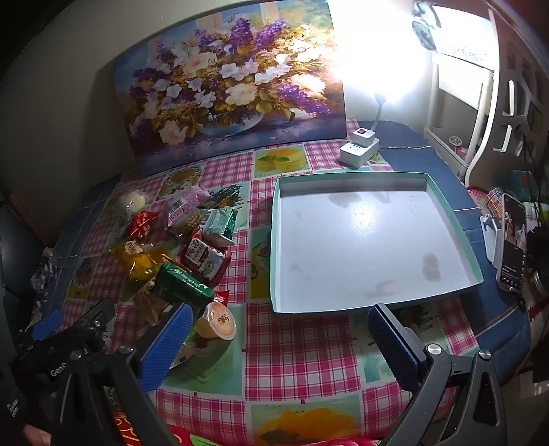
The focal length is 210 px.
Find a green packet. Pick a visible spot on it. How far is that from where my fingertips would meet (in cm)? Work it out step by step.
Where the fingertips would meet: at (279, 299), depth ≈ 12.9 cm
Green packet: at (218, 230), depth ≈ 30.3 cm
Ahead = object depth - fingertip depth = 30.3 - 12.9 = 17.4 cm
Right of the fingertips ≈ -8.9 cm
Down from the fingertips ≈ -5.3 cm
Straight-line distance = √(ahead² + right² + down²) = √(17.4² + (-8.9)² + (-5.3)²) = 20.2 cm
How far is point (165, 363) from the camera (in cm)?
7.2
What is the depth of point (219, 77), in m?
0.37
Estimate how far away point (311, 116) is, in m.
0.43
